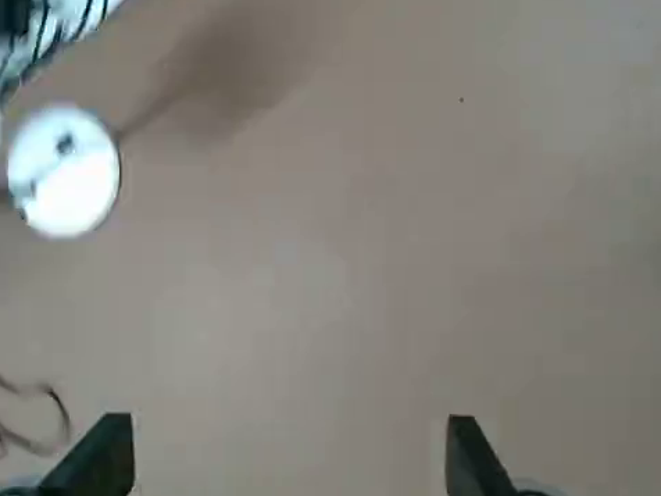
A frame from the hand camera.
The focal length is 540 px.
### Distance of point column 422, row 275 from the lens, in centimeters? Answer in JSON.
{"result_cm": 53.2}

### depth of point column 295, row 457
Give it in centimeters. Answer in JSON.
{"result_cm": 56.3}

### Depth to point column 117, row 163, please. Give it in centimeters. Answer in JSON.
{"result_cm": 58.5}

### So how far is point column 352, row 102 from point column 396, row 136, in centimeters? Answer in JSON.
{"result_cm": 5.7}

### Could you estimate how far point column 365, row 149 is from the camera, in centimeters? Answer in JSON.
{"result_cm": 53.8}

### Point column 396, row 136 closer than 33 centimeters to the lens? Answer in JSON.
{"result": false}

